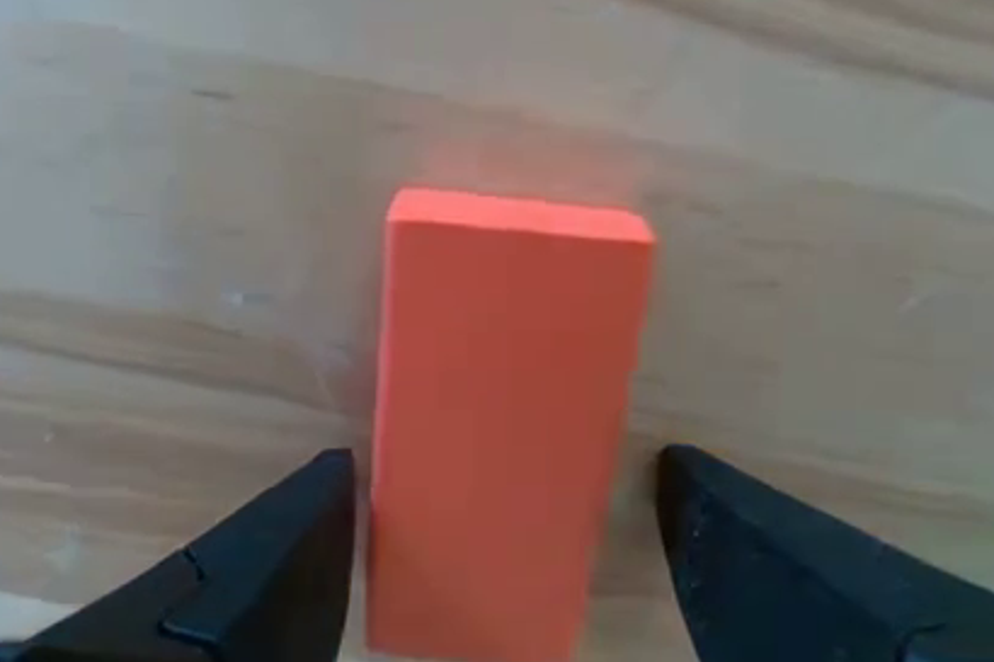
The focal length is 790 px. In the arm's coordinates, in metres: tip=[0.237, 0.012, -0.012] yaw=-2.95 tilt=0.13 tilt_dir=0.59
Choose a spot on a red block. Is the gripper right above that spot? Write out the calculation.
Red block: at (500, 420)
Spot straight below the gripper: (517, 478)
Offset right in the image ~ -0.002 m
Offset up in the image ~ 0.015 m
Image right, in the arm's axes = (cos(yaw), sin(yaw)) = (cos(-2.95), sin(-2.95)) = (-0.982, -0.190)
Image up, in the arm's axes = (-sin(yaw), cos(yaw)) = (0.190, -0.982)
Move = offset right * image right + offset up * image up = -0.002 * (-0.982, -0.190) + 0.015 * (0.190, -0.982) = (0.005, -0.014) m
Goal = tip + move = (0.237, 0.012) + (0.005, -0.014) = (0.242, -0.002) m
Distance to move = sqrt(0.005**2 + (-0.014)**2) = 0.015 m
Lined up (within 0.02 m)? 0.015 < 0.02, so yes
